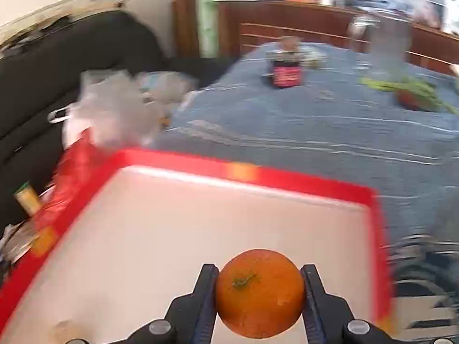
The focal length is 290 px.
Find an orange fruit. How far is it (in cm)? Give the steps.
Location: (258, 287)
Endpoints: (215, 293), (304, 293)
Size in pixels = 304 - 215 = 89 px
Real size ~ 3.2 cm
Depth = focal length * real size / size in pixels = 290 * 3.2 / 89 = 10.4 cm
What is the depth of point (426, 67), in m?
0.859
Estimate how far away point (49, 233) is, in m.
0.192
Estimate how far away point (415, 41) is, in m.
0.819
